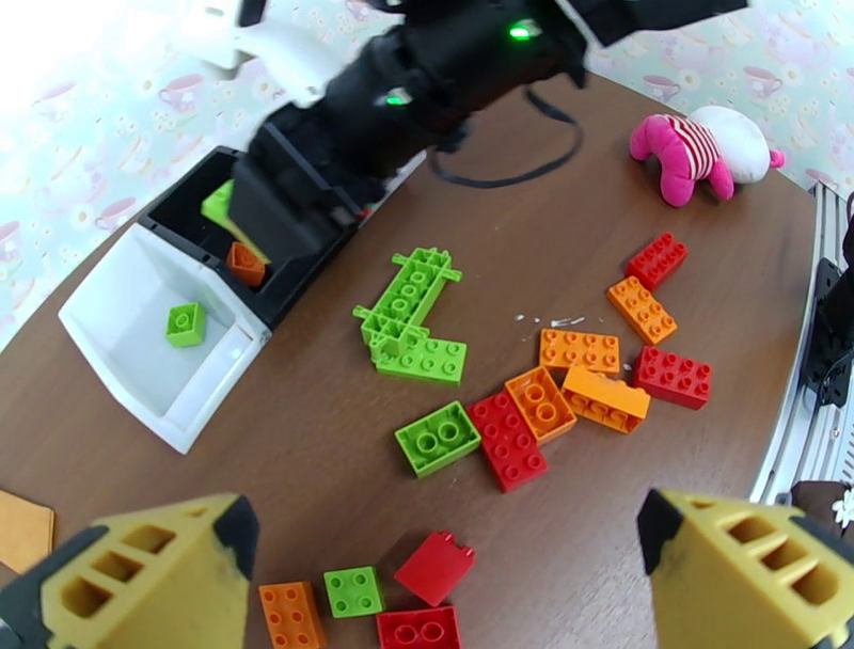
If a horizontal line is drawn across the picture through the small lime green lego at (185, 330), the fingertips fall below it.
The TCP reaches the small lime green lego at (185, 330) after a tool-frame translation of 22 cm to the left, 9 cm down and 24 cm forward.
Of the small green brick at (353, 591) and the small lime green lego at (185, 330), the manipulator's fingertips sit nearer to the small green brick.
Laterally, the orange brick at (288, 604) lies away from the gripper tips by 10 cm to the left.
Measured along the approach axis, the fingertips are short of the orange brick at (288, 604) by 6 cm.
